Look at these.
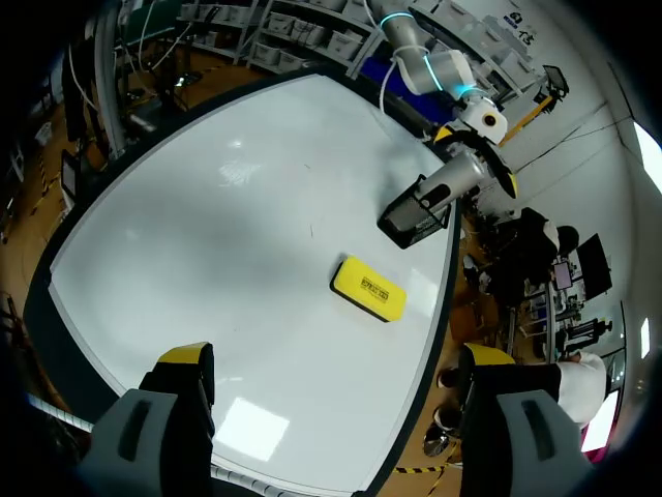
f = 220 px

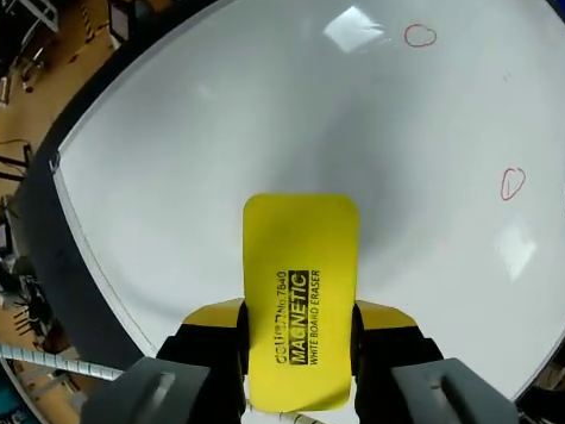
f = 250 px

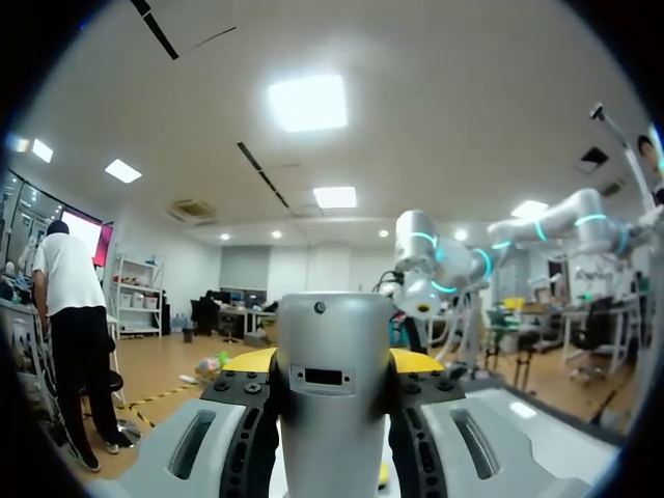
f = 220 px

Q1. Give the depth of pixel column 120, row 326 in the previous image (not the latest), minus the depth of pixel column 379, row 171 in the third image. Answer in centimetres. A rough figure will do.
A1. -243 centimeters.

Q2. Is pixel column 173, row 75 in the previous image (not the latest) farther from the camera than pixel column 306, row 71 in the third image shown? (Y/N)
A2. N.

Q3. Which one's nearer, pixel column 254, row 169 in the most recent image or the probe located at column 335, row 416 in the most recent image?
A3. The probe located at column 335, row 416 in the most recent image.

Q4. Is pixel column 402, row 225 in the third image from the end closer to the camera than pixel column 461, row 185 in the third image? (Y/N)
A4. Y.

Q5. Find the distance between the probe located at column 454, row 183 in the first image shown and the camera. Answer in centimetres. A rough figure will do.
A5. 26 centimeters.

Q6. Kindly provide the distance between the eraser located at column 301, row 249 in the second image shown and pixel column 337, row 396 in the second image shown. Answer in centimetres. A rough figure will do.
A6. 7 centimeters.

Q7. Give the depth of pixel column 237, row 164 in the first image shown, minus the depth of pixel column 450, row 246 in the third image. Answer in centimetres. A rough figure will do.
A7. -21 centimeters.

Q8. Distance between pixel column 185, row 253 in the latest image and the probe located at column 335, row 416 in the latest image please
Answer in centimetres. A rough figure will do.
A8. 560 centimeters.

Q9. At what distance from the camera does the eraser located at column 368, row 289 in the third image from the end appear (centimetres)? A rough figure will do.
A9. 29 centimeters.

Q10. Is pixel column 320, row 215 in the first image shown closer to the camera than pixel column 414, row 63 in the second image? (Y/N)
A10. N.

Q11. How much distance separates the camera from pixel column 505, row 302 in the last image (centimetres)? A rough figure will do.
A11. 362 centimeters.

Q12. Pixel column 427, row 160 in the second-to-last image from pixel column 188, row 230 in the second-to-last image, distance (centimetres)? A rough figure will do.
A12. 18 centimeters.

